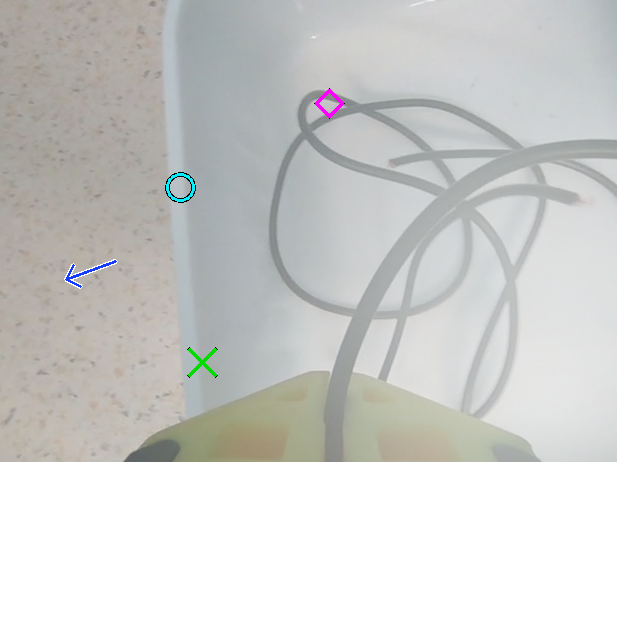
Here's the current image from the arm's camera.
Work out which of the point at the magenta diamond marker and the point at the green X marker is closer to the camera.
Looks like the point at the green X marker.
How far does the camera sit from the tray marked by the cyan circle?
The tray marked by the cyan circle sits about 0.127 m away.
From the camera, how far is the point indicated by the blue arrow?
Maybe 0.211 m.
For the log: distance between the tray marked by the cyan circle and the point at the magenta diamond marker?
It's about 0.088 m.
